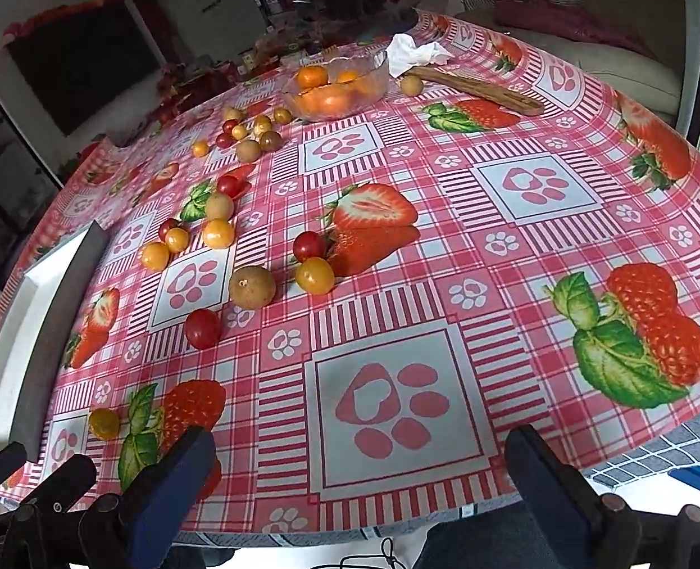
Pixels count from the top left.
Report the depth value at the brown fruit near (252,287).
0.182m
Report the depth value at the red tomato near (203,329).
0.181m
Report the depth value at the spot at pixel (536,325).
0.141m
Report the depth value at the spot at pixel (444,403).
0.132m
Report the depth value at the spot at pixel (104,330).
0.244m
